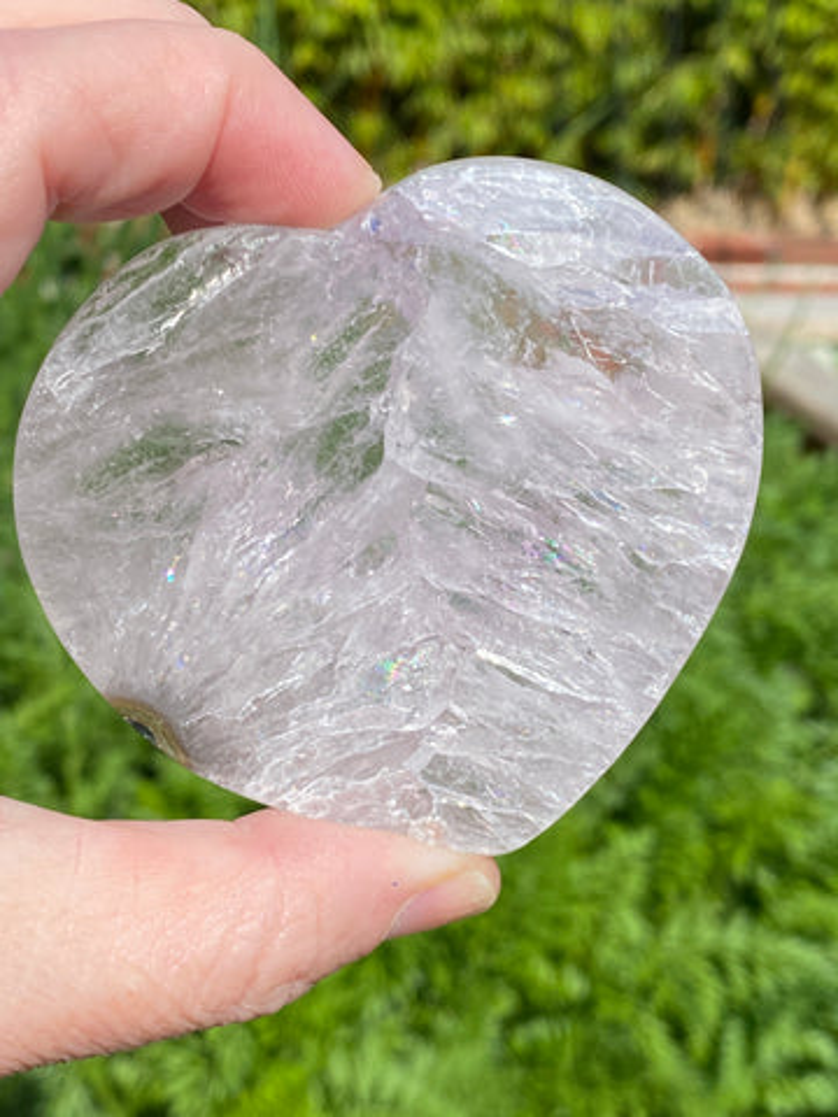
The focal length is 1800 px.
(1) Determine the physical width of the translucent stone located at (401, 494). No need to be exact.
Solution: About 8 centimeters.
